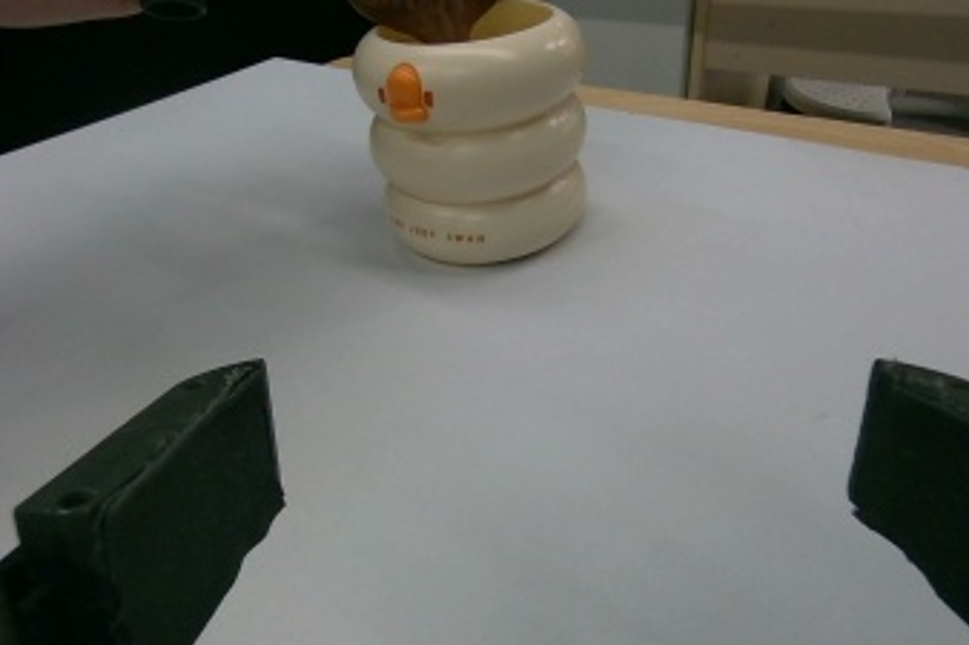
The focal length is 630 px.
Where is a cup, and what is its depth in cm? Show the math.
Pixel: (480, 141)
Opposite edges: (465, 42), (507, 259)
Size in the image = √((507 - 465)² + (259 - 42)²) = 221 px
True size ≈ 9.3 cm
Distance = focal length × true size / size in the image = 630 × 9.3 / 221 = 26.5 cm
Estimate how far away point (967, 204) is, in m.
0.304
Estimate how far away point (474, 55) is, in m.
0.239
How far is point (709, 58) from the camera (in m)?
1.420
